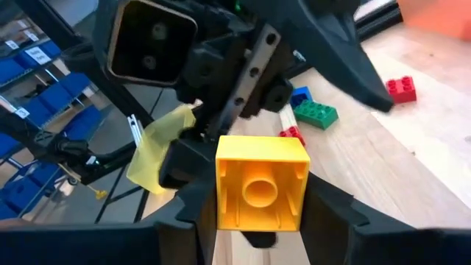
the block located at (262, 163) width estimate (inches) ... 1.2
the green brick breadth (inches) ... 1.3
closest between the block located at (262, 163) and the green brick ... block
